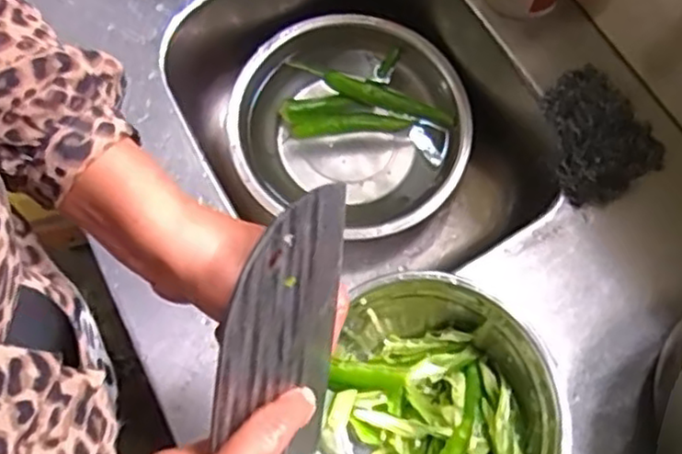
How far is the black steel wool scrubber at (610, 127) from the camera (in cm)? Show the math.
Opposite edges: (554, 82), (627, 191)
Physical size ≈ 12.0 cm
Apparent size = √((627 - 554)² + (191 - 82)²) = 131 px
Focal length ≈ 690 px
Depth = focal length · physical size / apparent size = 690 · 12.0 / 131 = 63.2 cm
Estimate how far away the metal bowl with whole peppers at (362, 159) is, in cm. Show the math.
Opposite edges: (224, 127), (473, 127)
Physical size ≈ 28.6 cm
Apparent size = 473 - 224 = 249 px
Depth = focal length · physical size / apparent size = 690 · 28.6 / 249 = 79.3 cm
